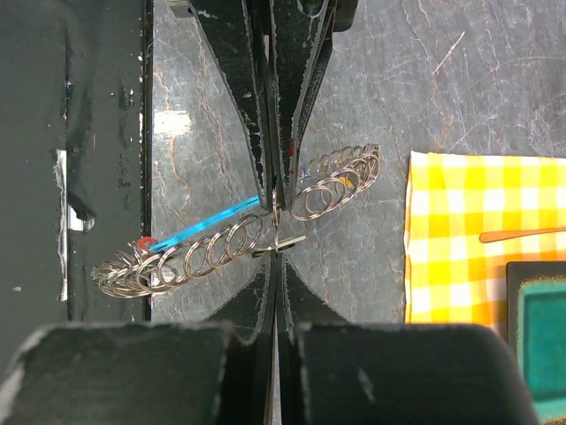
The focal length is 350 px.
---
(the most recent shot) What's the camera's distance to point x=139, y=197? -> 30.4 cm.
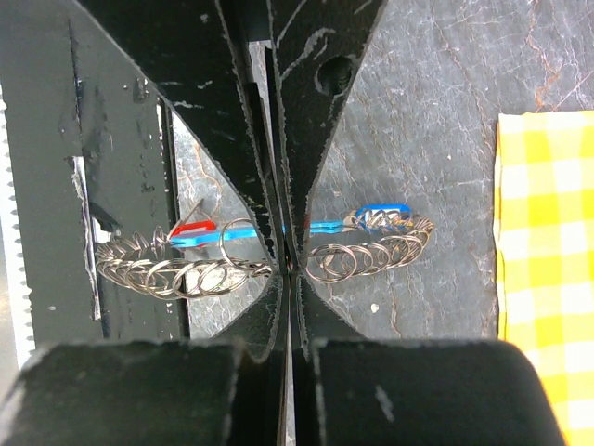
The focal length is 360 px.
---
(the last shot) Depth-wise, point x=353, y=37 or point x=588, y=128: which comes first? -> Point x=353, y=37.
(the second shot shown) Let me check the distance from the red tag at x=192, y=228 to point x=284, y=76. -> 22.8 cm.
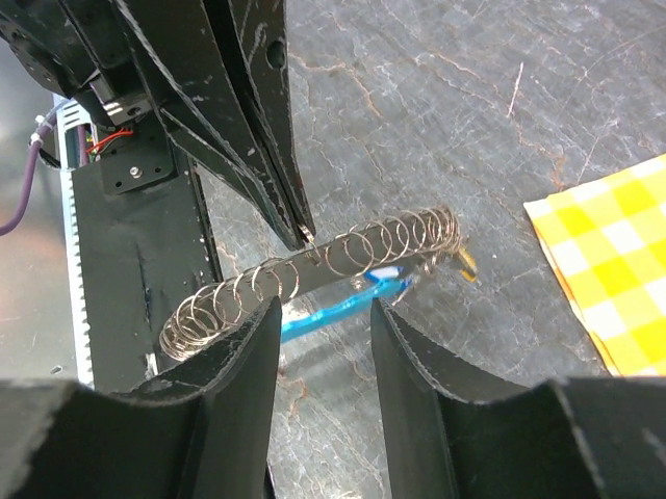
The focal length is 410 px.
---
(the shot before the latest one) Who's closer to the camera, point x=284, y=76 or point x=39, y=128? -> Point x=284, y=76.
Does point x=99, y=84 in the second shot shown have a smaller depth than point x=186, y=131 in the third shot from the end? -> Yes.
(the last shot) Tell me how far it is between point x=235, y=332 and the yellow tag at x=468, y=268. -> 25.4 cm.
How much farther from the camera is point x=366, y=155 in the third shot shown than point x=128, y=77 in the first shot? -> 7.3 cm.
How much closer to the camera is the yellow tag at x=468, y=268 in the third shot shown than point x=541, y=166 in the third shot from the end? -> 7.6 cm.
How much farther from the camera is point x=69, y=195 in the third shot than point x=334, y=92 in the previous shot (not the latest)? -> 32.5 cm.
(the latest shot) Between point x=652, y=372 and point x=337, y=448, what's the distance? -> 22.5 cm.
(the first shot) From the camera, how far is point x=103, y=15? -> 29.6 cm.
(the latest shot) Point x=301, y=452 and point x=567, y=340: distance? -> 21.2 cm.
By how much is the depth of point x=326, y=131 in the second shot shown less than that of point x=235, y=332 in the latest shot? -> 2.9 cm.
